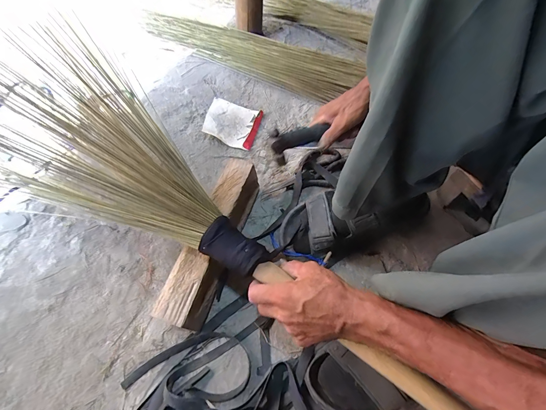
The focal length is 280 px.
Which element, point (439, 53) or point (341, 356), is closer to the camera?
point (439, 53)

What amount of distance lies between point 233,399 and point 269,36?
91.9cm

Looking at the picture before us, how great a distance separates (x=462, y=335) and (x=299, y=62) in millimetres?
739

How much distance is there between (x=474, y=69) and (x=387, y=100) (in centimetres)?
5.8

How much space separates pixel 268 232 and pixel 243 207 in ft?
0.229

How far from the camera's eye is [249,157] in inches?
25.33

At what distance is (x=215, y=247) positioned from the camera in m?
0.387

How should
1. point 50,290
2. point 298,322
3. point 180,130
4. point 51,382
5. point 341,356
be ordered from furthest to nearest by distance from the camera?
1. point 180,130
2. point 50,290
3. point 51,382
4. point 341,356
5. point 298,322

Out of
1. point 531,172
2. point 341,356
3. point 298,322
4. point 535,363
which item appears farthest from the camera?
point 341,356

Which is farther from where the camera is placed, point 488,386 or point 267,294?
point 267,294

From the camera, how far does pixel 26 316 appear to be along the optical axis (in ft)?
1.545

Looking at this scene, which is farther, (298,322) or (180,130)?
(180,130)

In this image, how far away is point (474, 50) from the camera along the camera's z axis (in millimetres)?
182

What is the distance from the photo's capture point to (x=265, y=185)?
0.606 meters

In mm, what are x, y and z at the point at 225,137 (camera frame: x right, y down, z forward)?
(-116, -162, 663)

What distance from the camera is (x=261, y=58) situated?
0.778m

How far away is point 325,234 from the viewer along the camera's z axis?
46.9 centimetres

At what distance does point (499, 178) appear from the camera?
37.7 centimetres

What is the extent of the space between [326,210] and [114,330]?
0.418 meters

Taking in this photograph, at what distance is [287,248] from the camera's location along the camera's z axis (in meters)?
0.500

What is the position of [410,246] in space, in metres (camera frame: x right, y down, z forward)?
(0.257, 0.077, 0.512)

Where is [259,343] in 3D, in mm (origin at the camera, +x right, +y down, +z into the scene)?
(-23, 225, 448)

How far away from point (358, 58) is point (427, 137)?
0.702 meters
